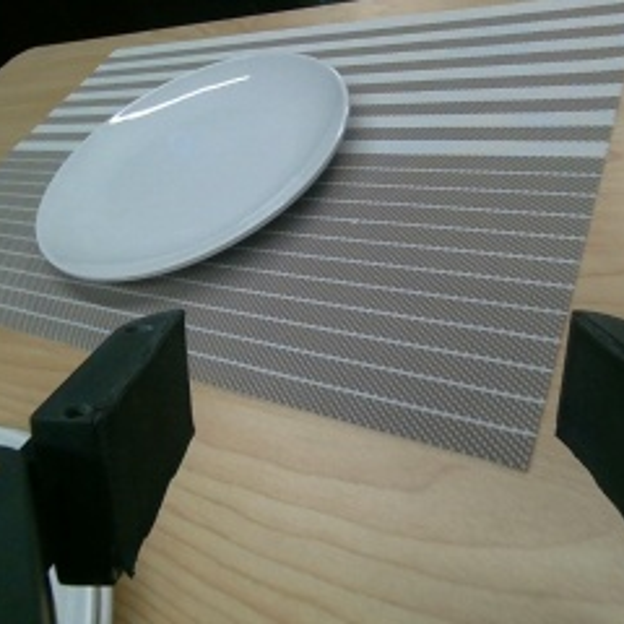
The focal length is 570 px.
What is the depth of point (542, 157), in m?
0.264
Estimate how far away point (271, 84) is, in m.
0.369
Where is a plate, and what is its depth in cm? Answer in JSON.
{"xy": [183, 175], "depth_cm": 34.5}
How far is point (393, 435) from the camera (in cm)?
20.2
